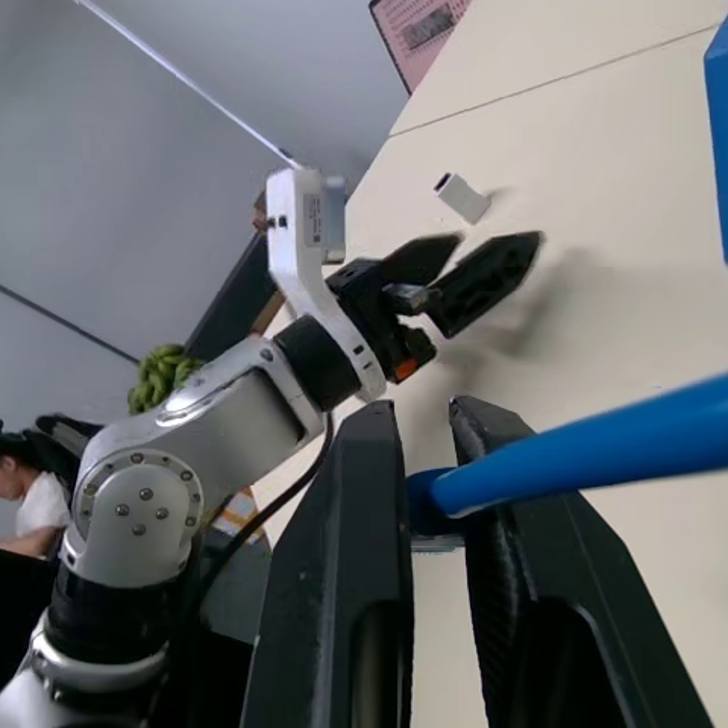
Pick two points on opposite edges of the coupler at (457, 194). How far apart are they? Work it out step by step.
Actual span ~ 3.7 cm
Endpoints: (439, 179), (483, 214)
Span in the image = sqrt((483 - 439)**2 + (214 - 179)**2) = 56 px
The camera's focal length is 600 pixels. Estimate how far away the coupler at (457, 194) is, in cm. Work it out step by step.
Depth = focal length * actual span / span in the image = 600 * 3.7 / 56 = 39.6 cm
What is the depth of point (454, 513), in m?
0.073
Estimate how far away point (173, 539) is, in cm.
26.0
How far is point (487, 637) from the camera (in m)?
0.070
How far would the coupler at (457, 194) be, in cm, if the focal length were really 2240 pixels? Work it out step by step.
Depth = focal length * actual span / span in the image = 2240 * 3.7 / 56 = 148.0 cm
